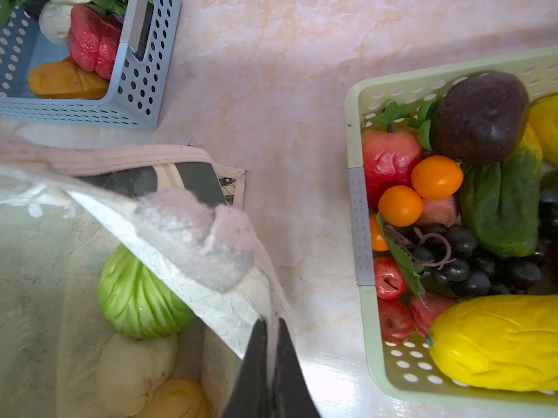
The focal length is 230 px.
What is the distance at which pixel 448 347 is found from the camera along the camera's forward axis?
157 mm

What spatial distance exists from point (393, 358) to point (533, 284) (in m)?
0.110

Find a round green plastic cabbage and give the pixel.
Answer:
(136, 300)

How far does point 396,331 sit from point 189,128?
0.306m

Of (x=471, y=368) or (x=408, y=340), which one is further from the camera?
(x=408, y=340)

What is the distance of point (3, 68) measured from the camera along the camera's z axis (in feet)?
1.086

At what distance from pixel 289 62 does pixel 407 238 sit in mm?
231

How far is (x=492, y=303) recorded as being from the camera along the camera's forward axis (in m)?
0.162

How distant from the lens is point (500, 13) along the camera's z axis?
250 mm

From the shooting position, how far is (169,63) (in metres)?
0.316

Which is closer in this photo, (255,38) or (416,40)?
(416,40)

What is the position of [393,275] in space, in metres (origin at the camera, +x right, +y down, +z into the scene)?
(0.098, 0.053, 0.208)

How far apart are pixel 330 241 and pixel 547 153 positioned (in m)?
0.189

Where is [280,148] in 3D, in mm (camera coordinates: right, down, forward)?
(1, -68, 275)

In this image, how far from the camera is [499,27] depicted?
24.8 cm

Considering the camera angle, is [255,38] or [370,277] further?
[255,38]

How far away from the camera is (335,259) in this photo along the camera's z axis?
25.1cm

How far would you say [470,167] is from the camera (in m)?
0.198
